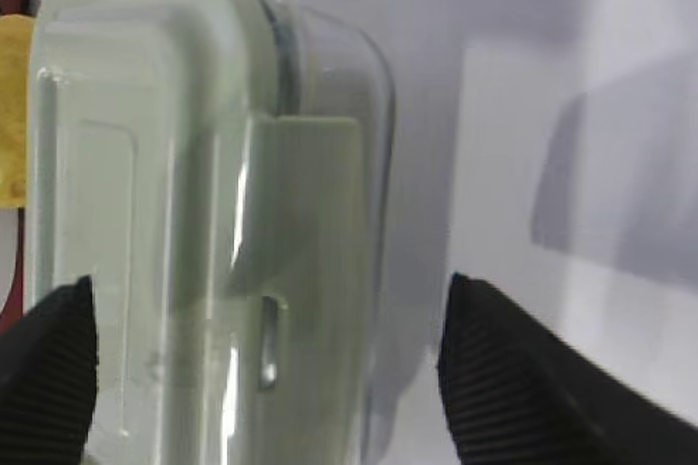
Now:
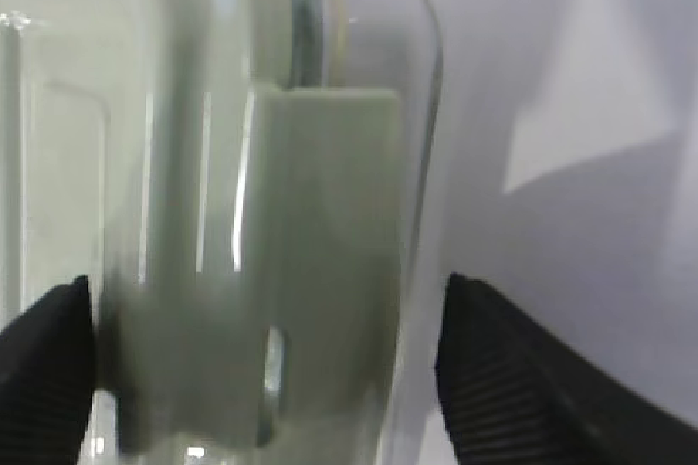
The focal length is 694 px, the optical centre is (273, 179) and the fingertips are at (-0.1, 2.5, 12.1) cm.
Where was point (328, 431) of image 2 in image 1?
[315, 381]
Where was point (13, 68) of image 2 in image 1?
[51, 111]
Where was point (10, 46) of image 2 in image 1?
[49, 93]
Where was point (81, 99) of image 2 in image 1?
[112, 133]
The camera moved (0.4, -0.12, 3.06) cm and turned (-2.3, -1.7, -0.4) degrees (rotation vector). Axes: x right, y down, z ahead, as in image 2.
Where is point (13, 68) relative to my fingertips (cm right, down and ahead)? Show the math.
In image 1: (51, 111)
Lens distortion: small
With the camera's turn undone = (51, 111) rotated by (2.3, 1.7, 0.4) degrees = (73, 82)
Parallax in x = 73 - 13 = 60 px
Pixels from centre = 73 - 273 = -200 px
Depth = (focal length · move right - pixels from centre · move ahead) / parallax = (694 · 0.4 - (-200) · 3.06) / 60 = (277.6 - (-612)) / 60 = 889.6 / 60 = 14.8 cm
Right of the camera = (x - centre x) · depth / focal length = (13 - 273) · 14.8 / 694 = -5.5 cm
Down from the camera = (y - centre y) · depth / focal length = (68 - 179) · 14.8 / 694 = -2.4 cm
Offset = (right, down, depth) - fingertips = (-5.5, -2.4, 14.8) - (-0.1, 2.5, 12.1) = (-5.4, -4.9, 2.7) cm
Between the fingers? no
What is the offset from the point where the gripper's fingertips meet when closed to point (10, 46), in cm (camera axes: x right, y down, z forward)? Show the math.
In image 1: (49, 93)
Lens distortion: small
With the camera's turn undone = (49, 93) rotated by (2.3, 1.7, 0.4) degrees = (71, 64)
Parallax in x = 71 - 10 = 61 px
Pixels from centre = 71 - 273 = -202 px
Depth = (focal length · move right - pixels from centre · move ahead) / parallax = (694 · 0.4 - (-202) · 3.06) / 61 = (277.6 - (-618.12)) / 61 = 895.72 / 61 = 14.7 cm
Right of the camera = (x - centre x) · depth / focal length = (10 - 273) · 14.7 / 694 = -5.6 cm
Down from the camera = (y - centre y) · depth / focal length = (46 - 179) · 14.7 / 694 = -2.8 cm
Offset = (right, down, depth) - fingertips = (-5.6, -2.8, 14.7) - (-0.1, 2.5, 12.1) = (-5.5, -5.3, 2.6) cm
Between the fingers? no
